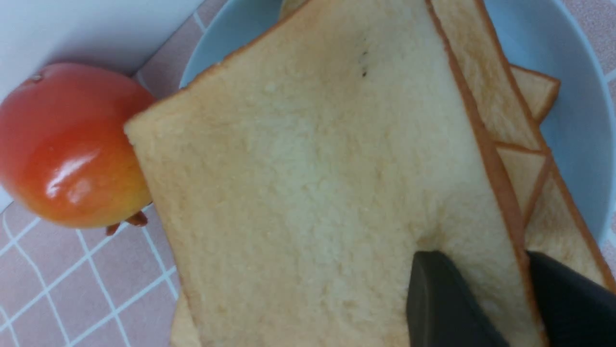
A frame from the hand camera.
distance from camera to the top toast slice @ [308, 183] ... 119 mm
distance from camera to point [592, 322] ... 86 mm
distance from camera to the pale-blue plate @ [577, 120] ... 153 mm
